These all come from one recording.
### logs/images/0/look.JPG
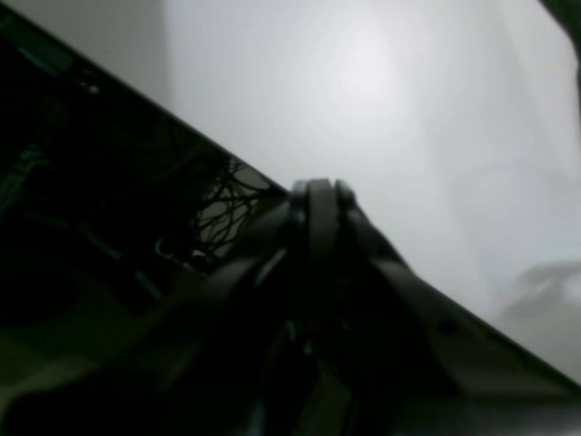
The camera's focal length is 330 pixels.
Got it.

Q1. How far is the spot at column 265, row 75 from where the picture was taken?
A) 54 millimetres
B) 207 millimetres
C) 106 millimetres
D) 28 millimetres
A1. B

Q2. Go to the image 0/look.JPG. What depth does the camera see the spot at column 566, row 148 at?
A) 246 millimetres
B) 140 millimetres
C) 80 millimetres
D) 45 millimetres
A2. A

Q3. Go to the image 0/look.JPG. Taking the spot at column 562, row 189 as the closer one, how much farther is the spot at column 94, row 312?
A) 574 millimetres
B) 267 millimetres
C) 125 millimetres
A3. A

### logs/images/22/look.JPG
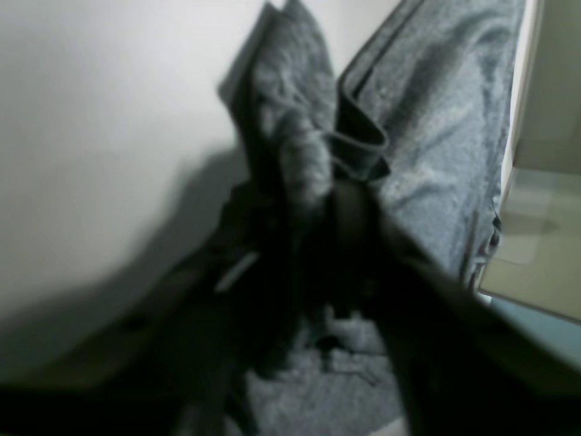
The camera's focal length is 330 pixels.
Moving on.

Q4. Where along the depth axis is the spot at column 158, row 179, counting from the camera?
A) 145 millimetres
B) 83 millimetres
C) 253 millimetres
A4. B

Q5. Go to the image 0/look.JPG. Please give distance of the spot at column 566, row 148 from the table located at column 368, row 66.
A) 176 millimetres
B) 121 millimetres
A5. A

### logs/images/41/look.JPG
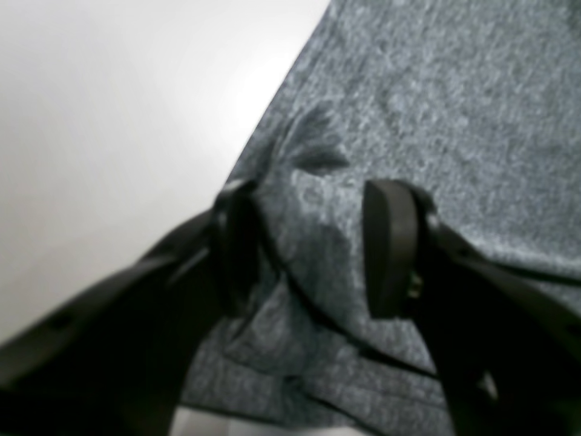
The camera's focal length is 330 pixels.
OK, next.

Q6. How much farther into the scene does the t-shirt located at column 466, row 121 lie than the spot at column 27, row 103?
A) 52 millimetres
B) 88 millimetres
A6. A

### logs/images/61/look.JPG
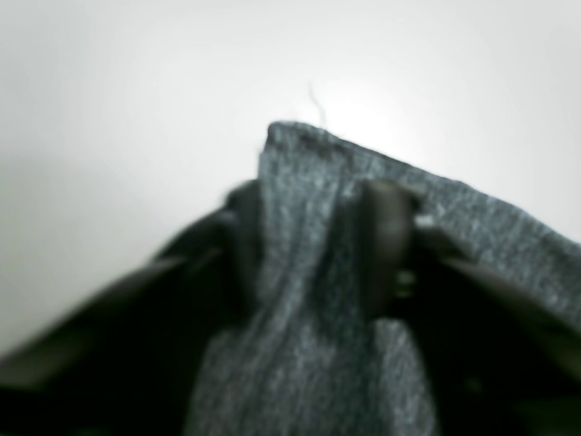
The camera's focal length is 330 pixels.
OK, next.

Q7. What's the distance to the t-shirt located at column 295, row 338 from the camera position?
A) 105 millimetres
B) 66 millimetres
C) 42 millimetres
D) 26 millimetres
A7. A

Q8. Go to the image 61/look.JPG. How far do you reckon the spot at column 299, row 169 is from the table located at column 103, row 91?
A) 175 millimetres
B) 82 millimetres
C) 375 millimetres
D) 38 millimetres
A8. B

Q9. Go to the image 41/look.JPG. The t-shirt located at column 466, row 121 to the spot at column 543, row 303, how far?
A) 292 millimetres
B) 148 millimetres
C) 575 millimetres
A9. B

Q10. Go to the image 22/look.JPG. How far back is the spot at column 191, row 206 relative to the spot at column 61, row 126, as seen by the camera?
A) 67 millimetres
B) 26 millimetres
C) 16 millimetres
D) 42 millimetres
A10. B

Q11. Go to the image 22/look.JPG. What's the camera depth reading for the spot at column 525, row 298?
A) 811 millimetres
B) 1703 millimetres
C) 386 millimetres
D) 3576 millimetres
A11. A

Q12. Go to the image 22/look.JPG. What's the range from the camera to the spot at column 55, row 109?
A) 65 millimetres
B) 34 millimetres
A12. A

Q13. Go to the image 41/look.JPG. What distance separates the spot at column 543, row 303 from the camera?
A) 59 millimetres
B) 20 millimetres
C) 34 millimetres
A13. A

